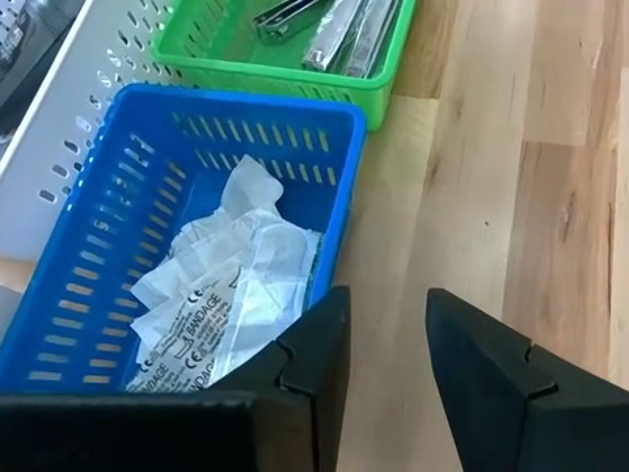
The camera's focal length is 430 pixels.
What distance separates the green tray at (285, 54) from the camera?
[A] 0.451m
[B] 0.251m
[C] 1.458m
[D] 0.811m
Answer:
B
Compute the norm of the vector from the point at (260, 296) to the point at (560, 198).
[A] 0.296m
[B] 0.144m
Answer:
B
What is the true 3D distance from the green tray at (285, 54) to the blue tray at (100, 283)?
[A] 0.074m
[B] 0.159m
[C] 0.035m
[D] 0.016m
Answer:
B
Find the real distance, not the image one, between the point at (38, 114) and the point at (391, 348).
[A] 0.164m
[B] 0.237m
[C] 0.344m
Answer:
A
What's the z-distance of the blue tray at (100, 283) from the camera?
[A] 0.034m
[B] 0.107m
[C] 0.192m
[D] 0.060m
Answer:
C
The point at (38, 114) vs the point at (163, 282): is the first one nearer the camera?
[A] No
[B] Yes
Answer:
B
How far is the point at (260, 296) from me, looking through this camera?
[A] 0.171m
[B] 0.371m
[C] 0.805m
[D] 1.748m
Answer:
A
What's the 3D distance the point at (47, 387) to the point at (163, 282)?
[A] 0.059m
[B] 0.084m
Answer:
A
